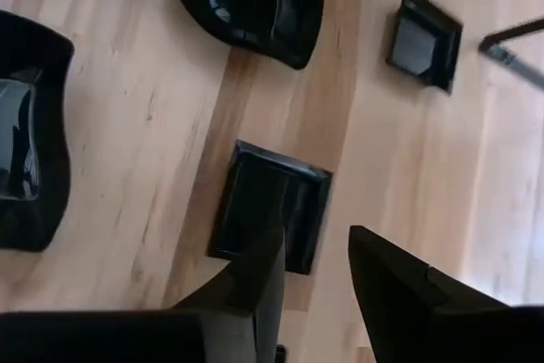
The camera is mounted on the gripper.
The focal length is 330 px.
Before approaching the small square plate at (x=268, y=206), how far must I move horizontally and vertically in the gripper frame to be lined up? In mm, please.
23 left / 25 down
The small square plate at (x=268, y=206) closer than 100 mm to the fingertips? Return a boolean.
true
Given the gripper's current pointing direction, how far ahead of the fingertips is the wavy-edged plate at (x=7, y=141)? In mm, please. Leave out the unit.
39
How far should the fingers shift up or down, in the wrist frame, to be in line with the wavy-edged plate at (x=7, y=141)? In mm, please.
23 up
